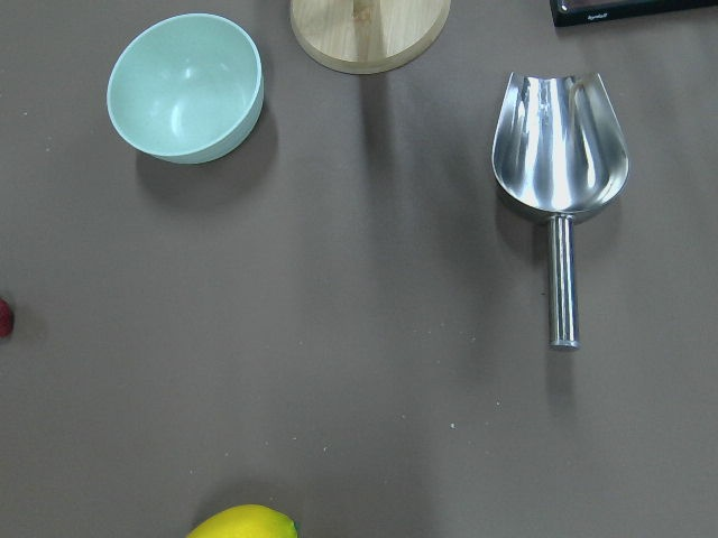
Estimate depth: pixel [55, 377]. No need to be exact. 44 cm
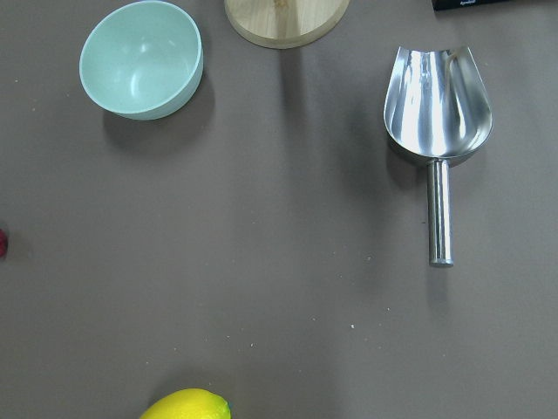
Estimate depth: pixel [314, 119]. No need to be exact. 43 cm
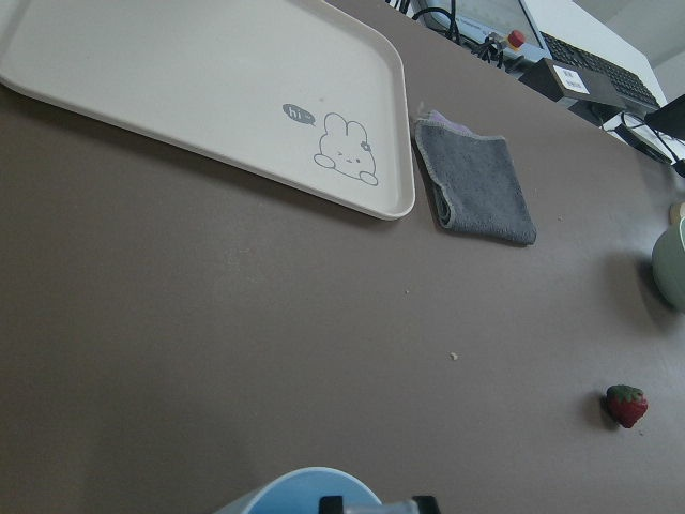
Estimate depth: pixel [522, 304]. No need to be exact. 44 cm
